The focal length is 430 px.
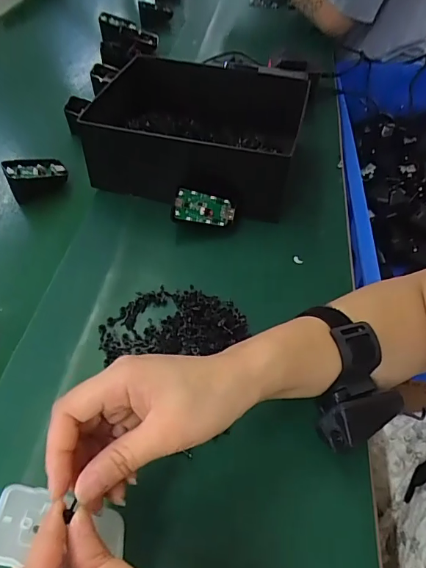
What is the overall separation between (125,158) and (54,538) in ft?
1.255

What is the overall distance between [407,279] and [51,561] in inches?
12.36

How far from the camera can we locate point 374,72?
2.504ft

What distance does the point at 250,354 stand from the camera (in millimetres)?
270

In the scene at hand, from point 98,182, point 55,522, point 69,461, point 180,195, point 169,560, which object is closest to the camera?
point 55,522

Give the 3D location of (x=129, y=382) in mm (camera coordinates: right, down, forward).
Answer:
(-46, 54, 237)

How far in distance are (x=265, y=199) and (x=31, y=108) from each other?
3.557ft

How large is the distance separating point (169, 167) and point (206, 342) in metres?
0.216

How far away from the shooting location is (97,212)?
19.56 inches

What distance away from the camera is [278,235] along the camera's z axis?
1.578ft

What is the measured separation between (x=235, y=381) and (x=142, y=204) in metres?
0.296

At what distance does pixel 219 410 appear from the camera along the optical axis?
24.7 centimetres

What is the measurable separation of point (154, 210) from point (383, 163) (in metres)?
0.467

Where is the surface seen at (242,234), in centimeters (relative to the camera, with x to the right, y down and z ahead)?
(3.3, -5.4, 47.2)

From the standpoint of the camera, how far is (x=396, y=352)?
33.1 cm

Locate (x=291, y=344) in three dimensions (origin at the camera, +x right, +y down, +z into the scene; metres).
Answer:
(0.051, 0.039, 0.279)

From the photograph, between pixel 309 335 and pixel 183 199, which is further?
pixel 183 199

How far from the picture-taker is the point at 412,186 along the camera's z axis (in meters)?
0.720

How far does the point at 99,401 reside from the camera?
0.236m

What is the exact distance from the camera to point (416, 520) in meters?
0.369

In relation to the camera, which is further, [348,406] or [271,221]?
[271,221]

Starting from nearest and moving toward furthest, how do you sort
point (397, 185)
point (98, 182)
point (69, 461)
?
point (69, 461) → point (98, 182) → point (397, 185)

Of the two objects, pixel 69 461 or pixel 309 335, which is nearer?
pixel 69 461
